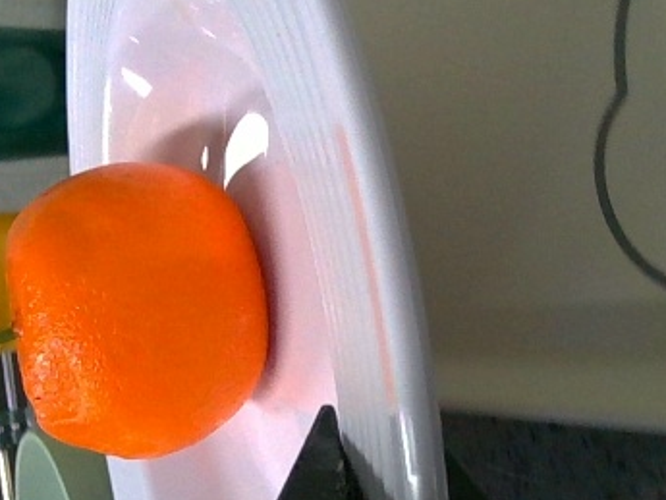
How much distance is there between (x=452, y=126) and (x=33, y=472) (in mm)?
273

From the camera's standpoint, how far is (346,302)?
0.254 ft

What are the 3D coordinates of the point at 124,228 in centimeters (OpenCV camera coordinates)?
(-4.3, -0.4, 15.5)

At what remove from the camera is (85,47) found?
0.685 feet

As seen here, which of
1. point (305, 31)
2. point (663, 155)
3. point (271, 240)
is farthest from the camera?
point (271, 240)

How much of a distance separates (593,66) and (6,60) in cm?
30.3

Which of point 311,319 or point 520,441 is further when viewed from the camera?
point 520,441

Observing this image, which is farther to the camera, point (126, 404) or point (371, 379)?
point (126, 404)

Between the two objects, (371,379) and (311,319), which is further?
(311,319)

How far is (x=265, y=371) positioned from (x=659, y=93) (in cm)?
10.0

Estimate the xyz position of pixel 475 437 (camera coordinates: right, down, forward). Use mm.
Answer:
(34, 45, 185)

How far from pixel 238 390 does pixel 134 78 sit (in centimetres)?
8.8

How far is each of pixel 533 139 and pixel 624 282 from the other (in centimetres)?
3.4

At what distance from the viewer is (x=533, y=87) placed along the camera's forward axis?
0.155m

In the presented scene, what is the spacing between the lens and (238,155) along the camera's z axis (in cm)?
17.2

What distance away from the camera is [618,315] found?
0.474ft

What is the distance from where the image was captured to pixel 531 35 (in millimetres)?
153

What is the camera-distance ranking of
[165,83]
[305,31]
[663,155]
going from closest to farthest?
[305,31] < [663,155] < [165,83]

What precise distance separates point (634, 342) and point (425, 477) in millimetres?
87

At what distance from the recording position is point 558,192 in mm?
152

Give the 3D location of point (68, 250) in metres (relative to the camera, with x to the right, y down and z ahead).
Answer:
(-0.053, 0.000, 0.150)

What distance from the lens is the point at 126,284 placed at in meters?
0.151

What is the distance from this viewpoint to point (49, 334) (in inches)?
5.92
